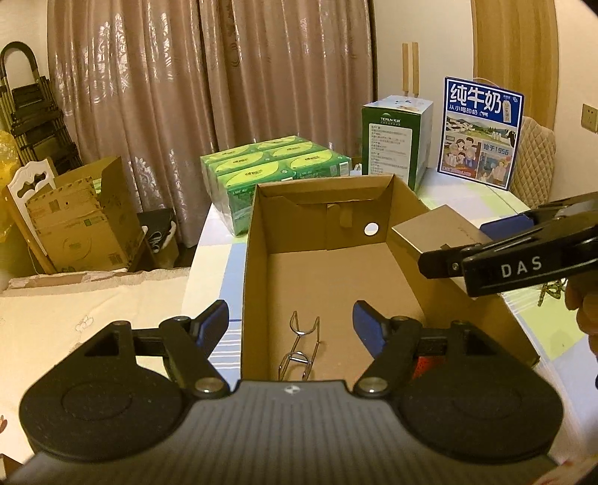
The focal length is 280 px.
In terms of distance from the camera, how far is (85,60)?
3.278 feet

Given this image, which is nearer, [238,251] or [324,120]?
[238,251]

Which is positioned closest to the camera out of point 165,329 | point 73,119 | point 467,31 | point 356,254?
point 165,329

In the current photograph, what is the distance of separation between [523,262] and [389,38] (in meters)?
1.345

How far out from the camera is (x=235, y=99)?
128.2 cm

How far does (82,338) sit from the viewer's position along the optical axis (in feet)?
2.013

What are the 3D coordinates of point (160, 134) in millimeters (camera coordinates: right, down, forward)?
(-728, -570, 1347)

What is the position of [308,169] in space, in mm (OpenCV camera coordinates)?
(30, -128, 513)

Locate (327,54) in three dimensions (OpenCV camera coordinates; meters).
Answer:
(0.181, -0.919, 1.177)

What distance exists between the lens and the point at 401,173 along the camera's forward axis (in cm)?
54.4

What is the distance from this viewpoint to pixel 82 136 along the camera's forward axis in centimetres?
125.3

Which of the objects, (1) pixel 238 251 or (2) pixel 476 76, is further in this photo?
(2) pixel 476 76

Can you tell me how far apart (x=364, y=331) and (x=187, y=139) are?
1520mm

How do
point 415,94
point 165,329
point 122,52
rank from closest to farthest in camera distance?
point 165,329, point 415,94, point 122,52

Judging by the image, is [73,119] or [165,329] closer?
[165,329]

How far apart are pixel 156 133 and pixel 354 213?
137.7 cm

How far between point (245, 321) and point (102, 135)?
5.367 ft

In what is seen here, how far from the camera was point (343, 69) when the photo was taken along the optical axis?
1270 millimetres

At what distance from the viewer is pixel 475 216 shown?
51.3 centimetres

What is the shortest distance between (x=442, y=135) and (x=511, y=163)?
0.696ft

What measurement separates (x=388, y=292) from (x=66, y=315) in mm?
967

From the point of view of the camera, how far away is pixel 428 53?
755 millimetres

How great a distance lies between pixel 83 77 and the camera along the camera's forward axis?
1060mm
